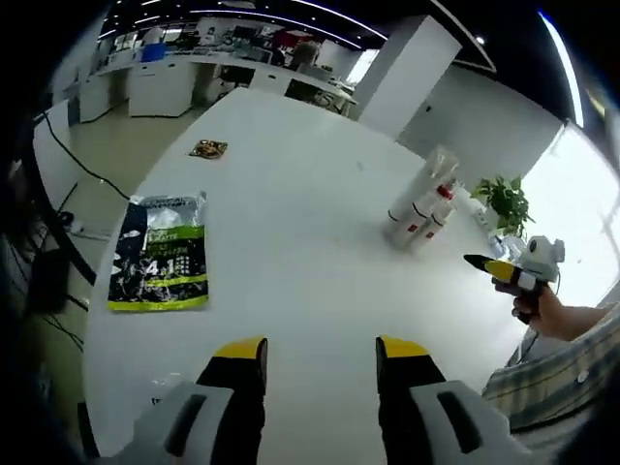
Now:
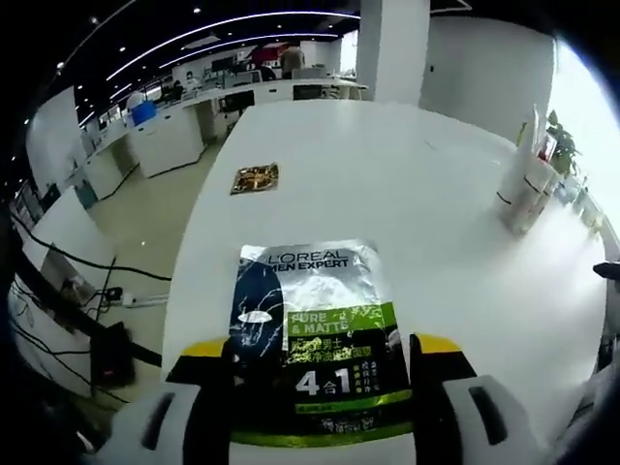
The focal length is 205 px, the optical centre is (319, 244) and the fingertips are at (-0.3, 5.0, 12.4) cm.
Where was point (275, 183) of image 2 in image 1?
[219, 156]
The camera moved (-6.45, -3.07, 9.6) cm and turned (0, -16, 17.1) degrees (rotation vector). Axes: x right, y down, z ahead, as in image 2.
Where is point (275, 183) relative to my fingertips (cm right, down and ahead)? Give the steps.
In image 1: (219, 156)
Lens distortion: too large to triangulate
Estimated depth ~ 25.0 cm
Right of the camera ~ -5.6 cm
Down from the camera ~ -7.8 cm
From the fingertips = (right, down, depth) - fingertips = (-5.6, -7.8, 25.0) - (-0.3, 5.0, 12.4) = (-5.3, -12.8, 12.6) cm
Would the fingertips close on that exact spot? no
